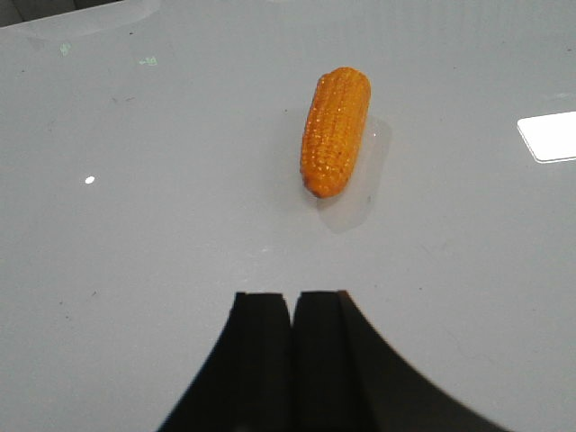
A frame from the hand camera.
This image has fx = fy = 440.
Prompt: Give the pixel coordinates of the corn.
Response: (337, 131)

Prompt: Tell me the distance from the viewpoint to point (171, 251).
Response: 31.9 cm, roughly.

